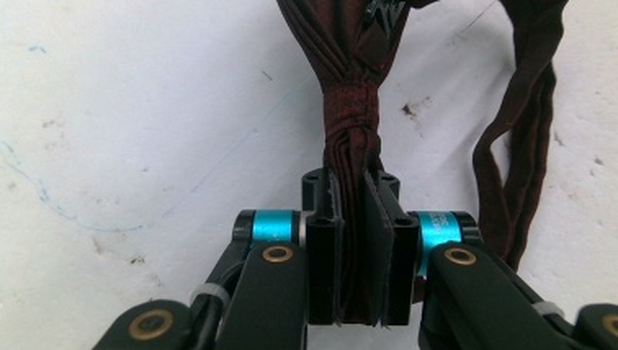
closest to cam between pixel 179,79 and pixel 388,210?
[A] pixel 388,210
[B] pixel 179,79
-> A
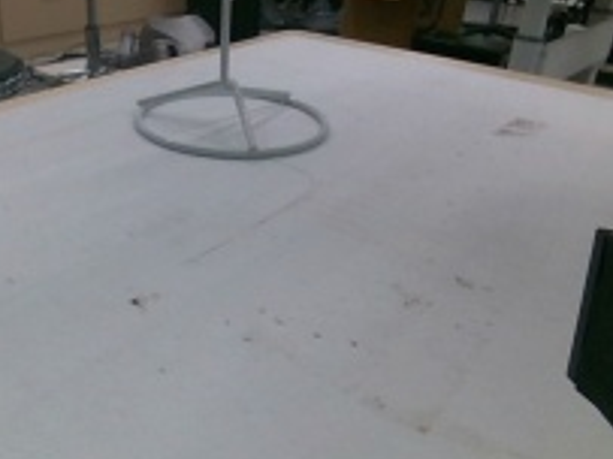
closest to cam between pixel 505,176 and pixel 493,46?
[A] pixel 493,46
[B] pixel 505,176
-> B
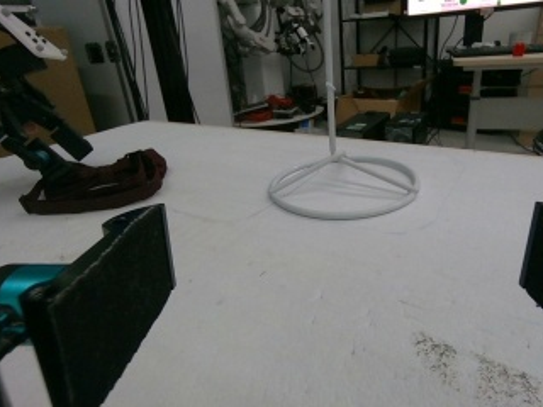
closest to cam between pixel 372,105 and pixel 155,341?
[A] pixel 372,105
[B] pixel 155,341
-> B
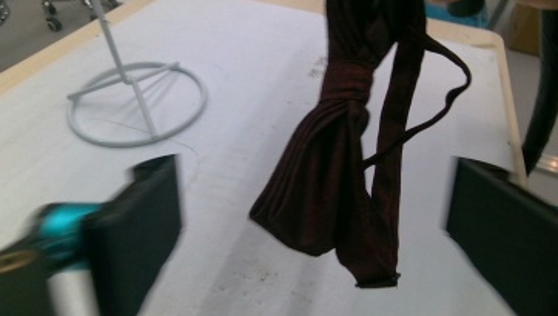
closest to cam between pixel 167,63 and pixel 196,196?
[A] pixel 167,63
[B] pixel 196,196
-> B
